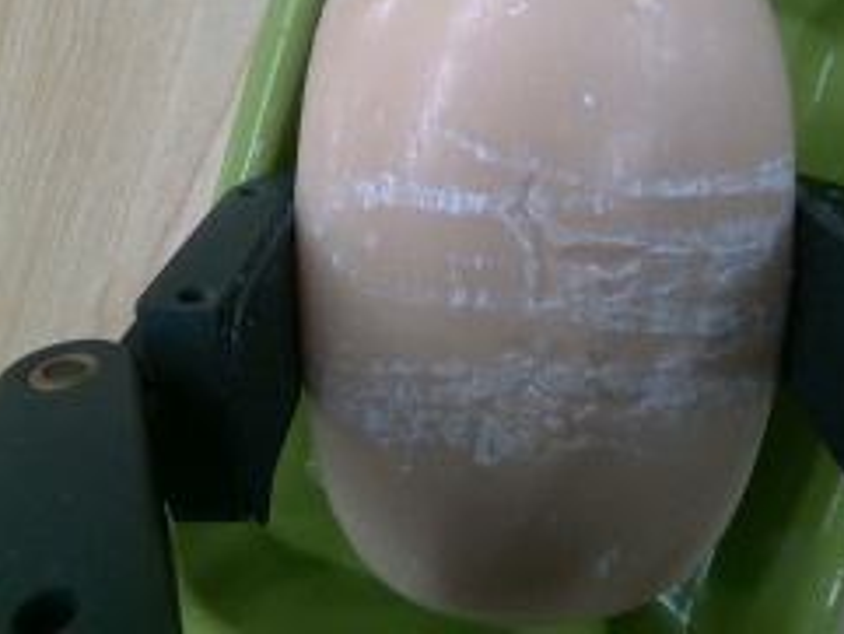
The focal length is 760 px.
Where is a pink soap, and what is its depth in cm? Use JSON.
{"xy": [544, 229], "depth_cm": 7.0}
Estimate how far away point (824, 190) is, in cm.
8.7
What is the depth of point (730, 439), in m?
0.078
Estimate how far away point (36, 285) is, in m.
0.143
